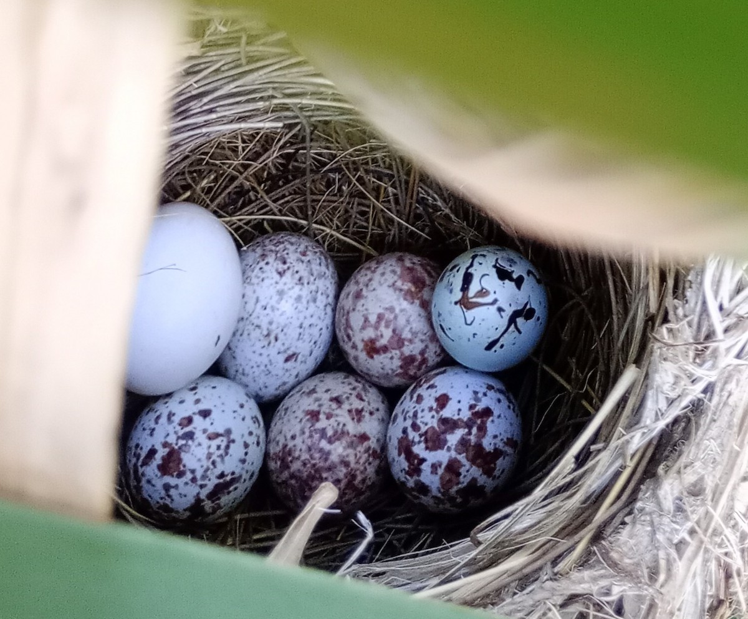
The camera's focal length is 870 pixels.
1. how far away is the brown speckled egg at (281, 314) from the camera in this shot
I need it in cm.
13.4 centimeters
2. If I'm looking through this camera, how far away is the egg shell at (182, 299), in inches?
4.8 inches
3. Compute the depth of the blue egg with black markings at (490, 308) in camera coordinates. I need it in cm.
12.5 centimeters
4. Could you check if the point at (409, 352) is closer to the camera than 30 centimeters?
yes
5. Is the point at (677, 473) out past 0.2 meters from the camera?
no
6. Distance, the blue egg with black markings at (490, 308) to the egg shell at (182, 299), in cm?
4.3 centimeters
